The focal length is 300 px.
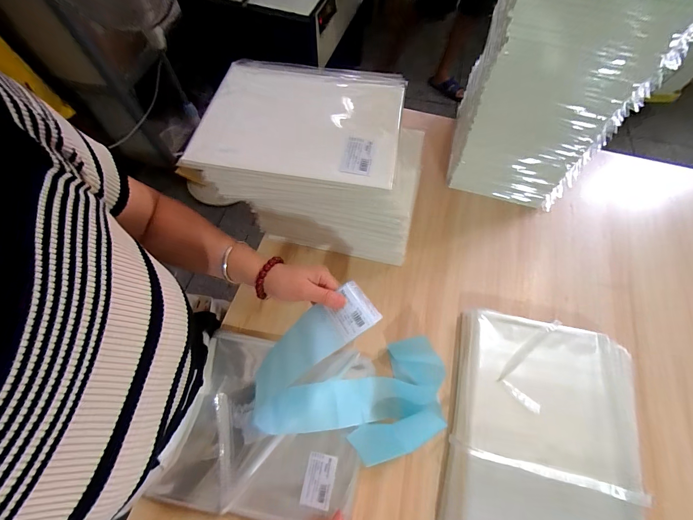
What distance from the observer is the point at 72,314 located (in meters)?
0.212

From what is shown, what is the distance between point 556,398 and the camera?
0.441 meters

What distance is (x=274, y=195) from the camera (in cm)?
45.3

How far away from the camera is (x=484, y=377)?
45.8 centimetres

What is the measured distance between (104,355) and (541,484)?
543 millimetres

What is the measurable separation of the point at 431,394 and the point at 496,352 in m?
0.127

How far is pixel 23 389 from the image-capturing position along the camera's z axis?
190 millimetres

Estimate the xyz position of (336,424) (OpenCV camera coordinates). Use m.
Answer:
(-0.014, 0.234, 0.421)

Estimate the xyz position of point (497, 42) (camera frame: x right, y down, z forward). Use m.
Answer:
(0.207, -0.298, 0.407)

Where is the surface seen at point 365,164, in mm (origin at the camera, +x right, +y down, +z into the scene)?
(23, -118, 368)

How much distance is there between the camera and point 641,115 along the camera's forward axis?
1995 mm

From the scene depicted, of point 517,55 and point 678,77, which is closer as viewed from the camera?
point 517,55

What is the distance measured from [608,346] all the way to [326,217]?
1.633 ft

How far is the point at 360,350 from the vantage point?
493 millimetres

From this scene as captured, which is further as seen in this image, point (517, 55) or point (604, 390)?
point (604, 390)

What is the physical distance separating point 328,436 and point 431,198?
484 mm

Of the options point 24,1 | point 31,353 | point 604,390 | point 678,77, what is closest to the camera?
point 31,353

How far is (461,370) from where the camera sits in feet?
1.559

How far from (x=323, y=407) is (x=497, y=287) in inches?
14.40

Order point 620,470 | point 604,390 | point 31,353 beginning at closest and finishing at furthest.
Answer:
point 31,353, point 620,470, point 604,390

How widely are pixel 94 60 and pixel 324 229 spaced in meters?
1.370

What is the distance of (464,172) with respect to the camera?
63.0 cm

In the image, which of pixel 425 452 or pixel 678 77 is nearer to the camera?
pixel 425 452
